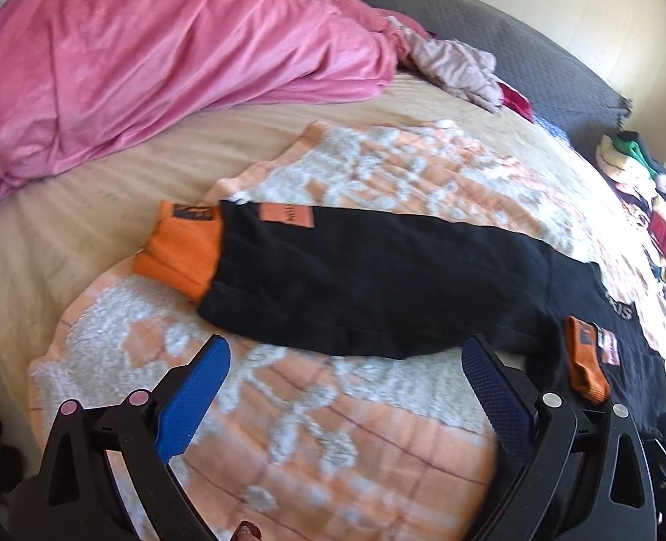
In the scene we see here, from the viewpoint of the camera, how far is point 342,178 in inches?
10.91

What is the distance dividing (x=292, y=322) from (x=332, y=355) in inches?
1.24

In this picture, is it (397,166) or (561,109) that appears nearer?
(397,166)

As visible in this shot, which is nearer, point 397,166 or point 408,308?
point 408,308

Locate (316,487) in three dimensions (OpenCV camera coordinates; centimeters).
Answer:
(-0.9, 10.9, 11.4)

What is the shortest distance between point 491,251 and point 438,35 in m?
1.94

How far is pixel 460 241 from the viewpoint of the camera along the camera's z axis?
245 millimetres

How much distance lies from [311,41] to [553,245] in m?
0.46

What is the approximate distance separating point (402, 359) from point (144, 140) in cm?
35.8

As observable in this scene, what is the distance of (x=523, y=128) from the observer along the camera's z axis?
91.1cm

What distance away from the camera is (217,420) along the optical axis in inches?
4.85

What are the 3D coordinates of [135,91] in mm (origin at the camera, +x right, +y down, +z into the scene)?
(-209, -183, 201)

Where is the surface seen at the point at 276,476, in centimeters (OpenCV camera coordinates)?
(-2.9, 10.2, 11.4)

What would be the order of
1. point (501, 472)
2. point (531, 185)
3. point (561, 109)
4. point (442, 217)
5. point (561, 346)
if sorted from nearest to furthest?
point (501, 472) → point (561, 346) → point (442, 217) → point (531, 185) → point (561, 109)

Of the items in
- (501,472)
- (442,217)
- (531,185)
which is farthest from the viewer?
(531,185)

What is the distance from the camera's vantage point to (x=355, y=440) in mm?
133

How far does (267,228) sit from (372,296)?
88 mm

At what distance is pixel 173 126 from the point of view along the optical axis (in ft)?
0.98

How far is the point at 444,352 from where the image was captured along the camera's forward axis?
18.9 centimetres

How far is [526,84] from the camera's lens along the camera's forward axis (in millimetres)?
1242

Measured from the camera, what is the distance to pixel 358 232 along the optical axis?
229mm

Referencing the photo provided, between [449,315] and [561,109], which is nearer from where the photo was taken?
[449,315]

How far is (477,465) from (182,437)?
16.5cm
